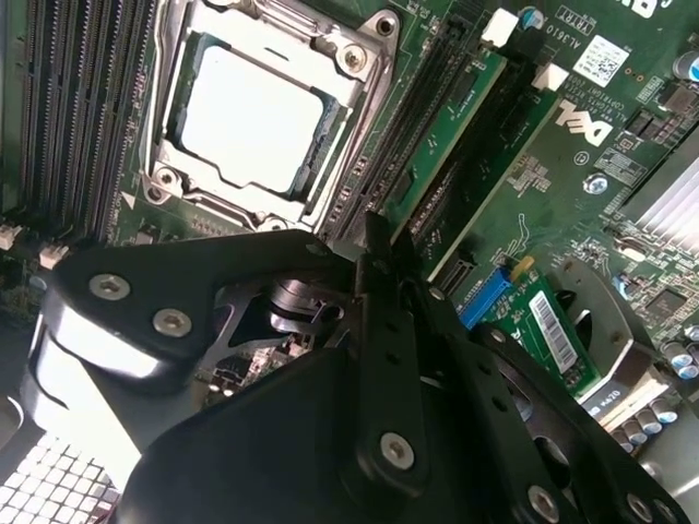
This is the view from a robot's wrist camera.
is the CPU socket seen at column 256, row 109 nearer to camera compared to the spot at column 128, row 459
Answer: Nope
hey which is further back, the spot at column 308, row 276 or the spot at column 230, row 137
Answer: The spot at column 230, row 137
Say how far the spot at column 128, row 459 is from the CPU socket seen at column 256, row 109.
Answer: 117mm
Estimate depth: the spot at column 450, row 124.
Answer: 141mm
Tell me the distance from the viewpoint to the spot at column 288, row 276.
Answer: 109mm
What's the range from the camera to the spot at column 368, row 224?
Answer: 155mm
